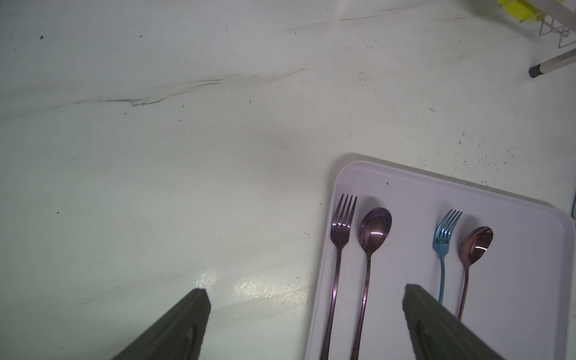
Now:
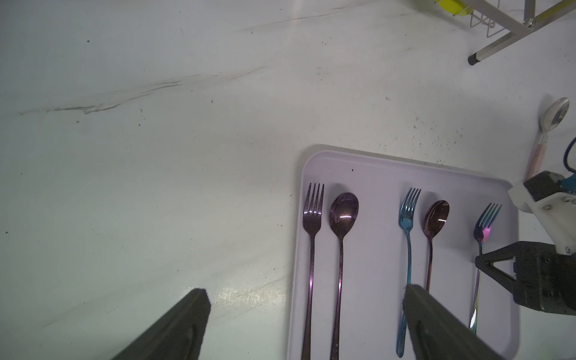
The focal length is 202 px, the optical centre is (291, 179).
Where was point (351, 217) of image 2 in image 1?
[382, 234]
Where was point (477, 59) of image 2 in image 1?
[540, 72]
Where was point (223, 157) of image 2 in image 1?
[256, 159]
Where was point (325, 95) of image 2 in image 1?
[366, 102]
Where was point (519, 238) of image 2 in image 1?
[572, 278]
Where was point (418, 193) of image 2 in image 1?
[458, 216]
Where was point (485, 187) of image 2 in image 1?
[536, 216]
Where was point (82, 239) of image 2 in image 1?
[120, 226]
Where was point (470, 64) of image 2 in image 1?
[531, 76]
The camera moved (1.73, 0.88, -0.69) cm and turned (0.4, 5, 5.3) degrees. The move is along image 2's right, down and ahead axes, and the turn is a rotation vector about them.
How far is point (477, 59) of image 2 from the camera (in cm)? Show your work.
In image 1: (540, 72)
Lens distortion: small, but non-square pixels can throw off triangulation
Depth ≈ 34.5 cm
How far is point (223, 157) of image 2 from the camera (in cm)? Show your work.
In image 1: (256, 159)
Lens distortion: small
Corrected for the turn = (256, 159) rotated by (-0.4, -5, -5.3) degrees = (236, 164)
Disparity in x = 236 - 223 = 13 px
Pixels from centre = 236 - 291 = -55 px
Depth = (focal length * move right - pixels from centre * move ahead) / disparity = (202 * 1.73 - (-55) * (-0.69)) / 13 = (349.46 - 37.95) / 13 = 311.51 / 13 = 24.0 cm
